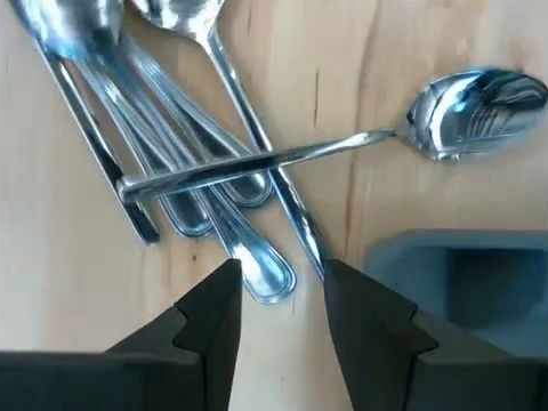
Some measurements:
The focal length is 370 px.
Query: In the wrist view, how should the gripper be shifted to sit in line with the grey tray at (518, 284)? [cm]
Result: right by 10.6, down by 3.1
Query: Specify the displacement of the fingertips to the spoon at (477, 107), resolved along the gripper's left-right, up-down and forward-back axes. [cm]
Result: right by 7.7, up by 4.4, forward by 5.2
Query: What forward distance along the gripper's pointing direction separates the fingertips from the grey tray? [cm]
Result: 4.4
